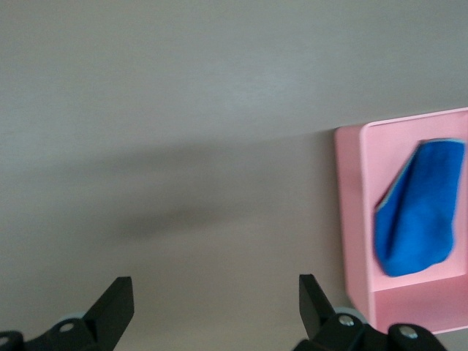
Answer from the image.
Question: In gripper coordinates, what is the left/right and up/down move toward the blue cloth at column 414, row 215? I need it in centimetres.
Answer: The sideways and vertical offset from the gripper's axis to the blue cloth at column 414, row 215 is 29.2 cm to the right and 3.2 cm down.

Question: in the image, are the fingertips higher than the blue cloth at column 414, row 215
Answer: No.

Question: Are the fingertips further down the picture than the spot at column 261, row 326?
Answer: No.

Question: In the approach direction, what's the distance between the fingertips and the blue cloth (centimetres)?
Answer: The along-axis distance from the fingertips to the blue cloth works out to 26.7 cm.

